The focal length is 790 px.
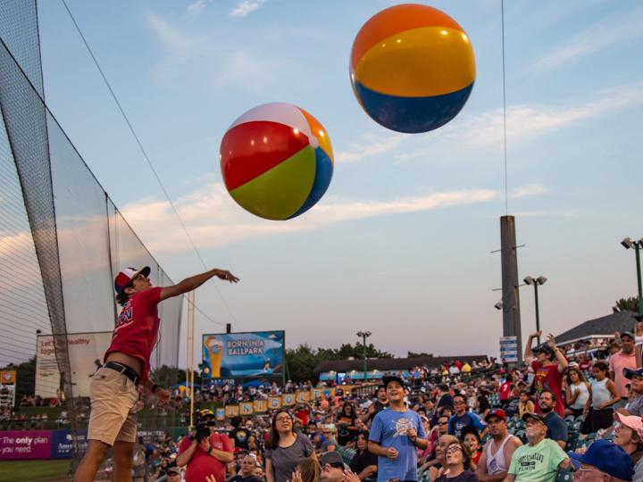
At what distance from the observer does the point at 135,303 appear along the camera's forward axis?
5459 millimetres

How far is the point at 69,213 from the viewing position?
7.83 m

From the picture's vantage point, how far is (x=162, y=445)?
13.4m

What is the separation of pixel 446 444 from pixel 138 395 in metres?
2.67

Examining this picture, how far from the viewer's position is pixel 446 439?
672 centimetres

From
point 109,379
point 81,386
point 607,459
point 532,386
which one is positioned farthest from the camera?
point 532,386

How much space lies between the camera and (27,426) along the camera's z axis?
25.7 metres

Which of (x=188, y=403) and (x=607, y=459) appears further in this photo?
(x=188, y=403)

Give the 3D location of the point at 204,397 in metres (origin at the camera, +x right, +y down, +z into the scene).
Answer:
(-6.30, 8.42, 42.44)

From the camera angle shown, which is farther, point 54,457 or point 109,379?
point 54,457

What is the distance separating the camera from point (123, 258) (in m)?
10.2

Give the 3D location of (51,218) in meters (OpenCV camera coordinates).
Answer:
(-2.45, -0.21, 7.21)

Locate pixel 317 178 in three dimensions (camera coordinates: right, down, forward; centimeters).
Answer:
(-3, -52, 655)

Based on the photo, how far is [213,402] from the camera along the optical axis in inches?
1465

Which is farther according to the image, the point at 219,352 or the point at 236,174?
the point at 219,352

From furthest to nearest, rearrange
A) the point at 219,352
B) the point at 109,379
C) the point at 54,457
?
1. the point at 219,352
2. the point at 54,457
3. the point at 109,379

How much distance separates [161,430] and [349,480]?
9.06 meters

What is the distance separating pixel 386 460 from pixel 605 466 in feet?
9.37

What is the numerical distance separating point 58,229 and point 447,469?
13.5 ft

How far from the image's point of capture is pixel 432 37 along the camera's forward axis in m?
5.92

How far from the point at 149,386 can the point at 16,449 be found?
26169mm

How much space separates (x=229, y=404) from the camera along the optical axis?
116 ft

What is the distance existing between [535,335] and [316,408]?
1351 cm
